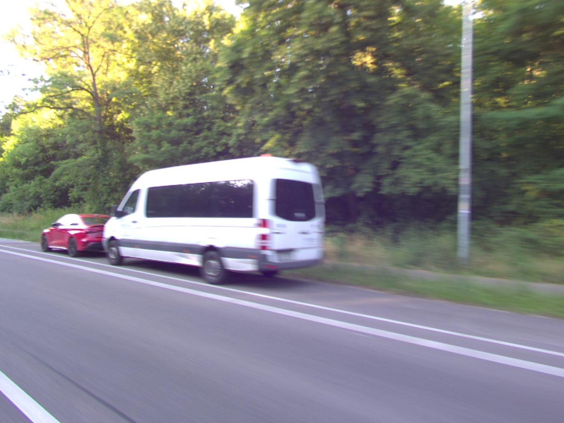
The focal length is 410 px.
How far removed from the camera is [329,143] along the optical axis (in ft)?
42.4

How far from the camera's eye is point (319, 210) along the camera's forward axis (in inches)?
349

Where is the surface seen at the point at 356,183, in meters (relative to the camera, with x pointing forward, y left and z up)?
(13.95, -2.55, 0.94)

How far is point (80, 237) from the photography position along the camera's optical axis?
514 inches

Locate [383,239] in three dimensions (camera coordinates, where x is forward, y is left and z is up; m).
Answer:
(13.91, -3.43, -0.93)

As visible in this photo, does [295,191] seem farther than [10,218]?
No

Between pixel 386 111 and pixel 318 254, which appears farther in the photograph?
pixel 386 111

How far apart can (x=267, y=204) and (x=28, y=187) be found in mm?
38386

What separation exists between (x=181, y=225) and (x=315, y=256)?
311cm

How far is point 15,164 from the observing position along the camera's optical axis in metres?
40.9

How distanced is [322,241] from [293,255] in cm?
110

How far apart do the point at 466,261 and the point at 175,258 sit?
7.63 meters

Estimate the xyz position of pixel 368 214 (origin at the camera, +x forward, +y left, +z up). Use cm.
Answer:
(1429, -303, -10)

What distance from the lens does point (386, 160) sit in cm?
1280

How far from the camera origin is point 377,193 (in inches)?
573

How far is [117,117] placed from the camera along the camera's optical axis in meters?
34.4

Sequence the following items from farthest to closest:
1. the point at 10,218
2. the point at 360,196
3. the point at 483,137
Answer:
the point at 10,218 > the point at 360,196 > the point at 483,137

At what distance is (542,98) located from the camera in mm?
11512

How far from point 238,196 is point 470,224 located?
8.63 meters

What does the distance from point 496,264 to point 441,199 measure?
2.94 m

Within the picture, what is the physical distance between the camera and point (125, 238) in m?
10.9

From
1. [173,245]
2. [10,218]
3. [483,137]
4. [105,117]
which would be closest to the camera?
[173,245]

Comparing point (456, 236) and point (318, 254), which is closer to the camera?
point (318, 254)
